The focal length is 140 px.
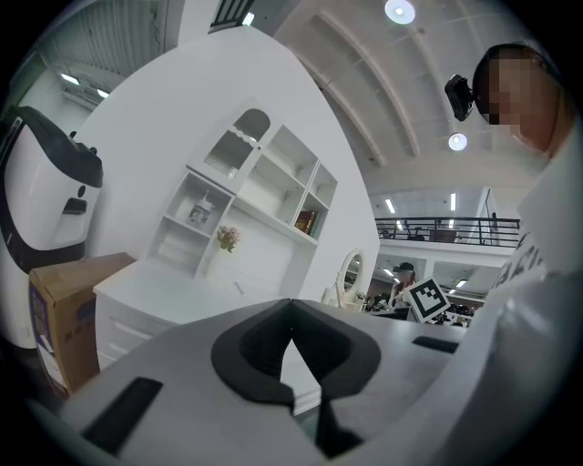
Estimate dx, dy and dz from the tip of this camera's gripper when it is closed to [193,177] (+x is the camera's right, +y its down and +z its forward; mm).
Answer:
(-506, -342, 492)

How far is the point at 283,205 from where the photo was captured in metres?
1.11

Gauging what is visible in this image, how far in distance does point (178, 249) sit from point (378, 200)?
22.148 feet

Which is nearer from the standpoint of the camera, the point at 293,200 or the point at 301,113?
the point at 293,200

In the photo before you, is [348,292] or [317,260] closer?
[317,260]

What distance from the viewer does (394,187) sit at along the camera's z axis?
445.4 cm

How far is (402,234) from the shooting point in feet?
12.83

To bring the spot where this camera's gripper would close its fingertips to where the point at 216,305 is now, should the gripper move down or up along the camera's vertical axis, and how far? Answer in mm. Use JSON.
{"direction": "down", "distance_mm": 254}

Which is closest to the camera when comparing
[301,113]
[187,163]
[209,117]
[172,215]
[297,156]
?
[187,163]

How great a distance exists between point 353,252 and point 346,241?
21.9 cm

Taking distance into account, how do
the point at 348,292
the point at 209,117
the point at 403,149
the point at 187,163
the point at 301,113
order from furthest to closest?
1. the point at 403,149
2. the point at 348,292
3. the point at 301,113
4. the point at 209,117
5. the point at 187,163

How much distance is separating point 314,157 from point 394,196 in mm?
5634

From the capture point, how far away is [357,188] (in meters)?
1.88

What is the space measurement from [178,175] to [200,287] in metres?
0.69

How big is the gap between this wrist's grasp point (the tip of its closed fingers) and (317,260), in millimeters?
1366

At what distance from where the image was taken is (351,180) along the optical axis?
1.77 m

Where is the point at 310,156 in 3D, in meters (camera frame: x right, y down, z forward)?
(0.167, -0.644, 1.052)

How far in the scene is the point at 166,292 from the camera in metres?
0.38

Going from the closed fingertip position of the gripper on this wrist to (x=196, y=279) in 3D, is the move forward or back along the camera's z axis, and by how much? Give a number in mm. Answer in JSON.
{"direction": "forward", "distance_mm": 511}

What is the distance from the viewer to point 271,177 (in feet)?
3.27

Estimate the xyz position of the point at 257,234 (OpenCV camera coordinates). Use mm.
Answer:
(-247, 7, 1029)

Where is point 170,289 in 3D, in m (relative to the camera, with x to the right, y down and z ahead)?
(-0.461, 0.219, 0.414)

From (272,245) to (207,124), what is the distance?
1.05 metres

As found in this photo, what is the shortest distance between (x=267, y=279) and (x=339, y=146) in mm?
1848

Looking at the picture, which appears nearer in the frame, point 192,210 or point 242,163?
point 192,210

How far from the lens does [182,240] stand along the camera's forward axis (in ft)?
2.46

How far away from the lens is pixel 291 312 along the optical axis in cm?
9.8
